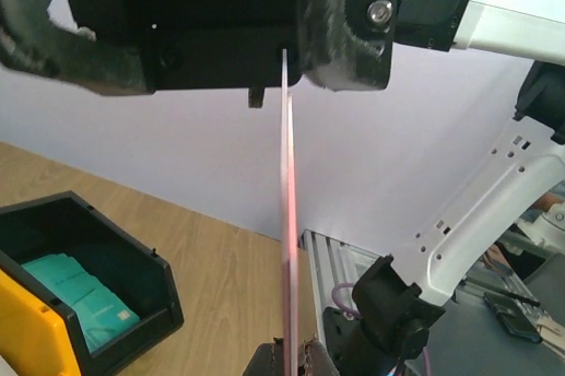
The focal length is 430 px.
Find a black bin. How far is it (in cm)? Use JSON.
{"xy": [138, 331], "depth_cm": 38.4}
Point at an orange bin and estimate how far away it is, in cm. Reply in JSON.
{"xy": [7, 320], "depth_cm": 32.8}
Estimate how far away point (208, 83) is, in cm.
15.0
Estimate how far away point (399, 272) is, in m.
0.443
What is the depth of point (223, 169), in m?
0.698
